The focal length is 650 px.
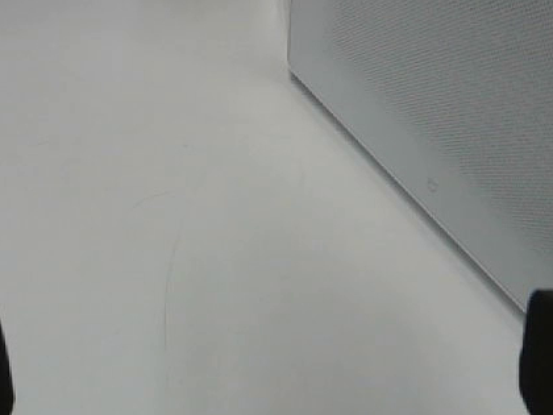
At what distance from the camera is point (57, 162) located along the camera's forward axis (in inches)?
19.21

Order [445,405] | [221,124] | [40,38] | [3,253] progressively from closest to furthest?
[445,405] < [3,253] < [221,124] < [40,38]

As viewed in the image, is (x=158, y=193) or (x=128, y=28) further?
(x=128, y=28)

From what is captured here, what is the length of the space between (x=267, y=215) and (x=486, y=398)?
0.598 ft

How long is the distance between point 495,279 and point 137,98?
0.312m

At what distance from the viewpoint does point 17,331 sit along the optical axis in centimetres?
39.8

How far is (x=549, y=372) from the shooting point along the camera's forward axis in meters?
0.113

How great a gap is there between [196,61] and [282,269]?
0.753 feet

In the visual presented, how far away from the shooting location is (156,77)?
1.815 ft

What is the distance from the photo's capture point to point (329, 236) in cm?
44.8

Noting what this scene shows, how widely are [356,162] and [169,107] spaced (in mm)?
160

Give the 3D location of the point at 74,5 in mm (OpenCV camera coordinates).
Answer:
(-192, -192, 618)

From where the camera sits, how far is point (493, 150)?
371mm

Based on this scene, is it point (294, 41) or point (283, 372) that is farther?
point (294, 41)

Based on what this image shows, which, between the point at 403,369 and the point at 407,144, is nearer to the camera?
the point at 403,369

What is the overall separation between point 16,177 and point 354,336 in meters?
0.271

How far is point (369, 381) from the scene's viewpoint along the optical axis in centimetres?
38.2

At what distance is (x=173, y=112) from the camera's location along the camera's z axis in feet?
1.722

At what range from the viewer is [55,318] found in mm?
403

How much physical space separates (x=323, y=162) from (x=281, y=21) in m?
0.183

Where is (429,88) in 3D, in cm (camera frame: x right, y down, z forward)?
(9.3, -7.2, 39.8)

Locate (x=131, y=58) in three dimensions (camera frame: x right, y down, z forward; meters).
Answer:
(-0.128, -0.131, 0.568)

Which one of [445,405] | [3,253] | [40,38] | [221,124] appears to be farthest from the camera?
[40,38]
